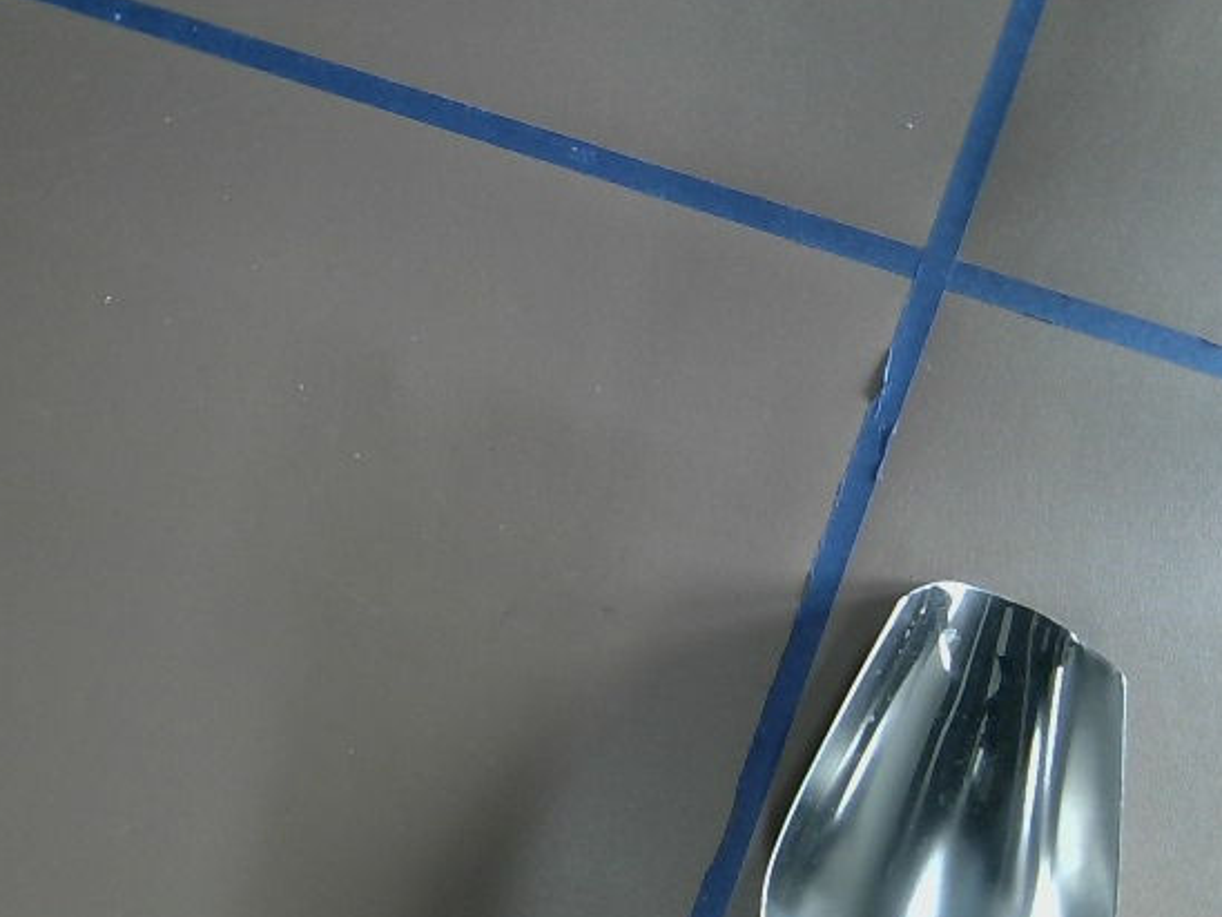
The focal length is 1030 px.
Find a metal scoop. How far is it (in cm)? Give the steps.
Pixel: (948, 846)
Endpoints: (787, 814), (1119, 831)
Apparent span = √((1119 - 787)² + (831 - 814)²) = 332 px
True span ≈ 9.9 cm
Distance = focal length · true span / apparent span = 1030 · 9.9 / 332 = 30.7 cm
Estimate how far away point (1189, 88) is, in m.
0.33
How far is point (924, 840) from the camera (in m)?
0.31
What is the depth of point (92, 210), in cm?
35.2
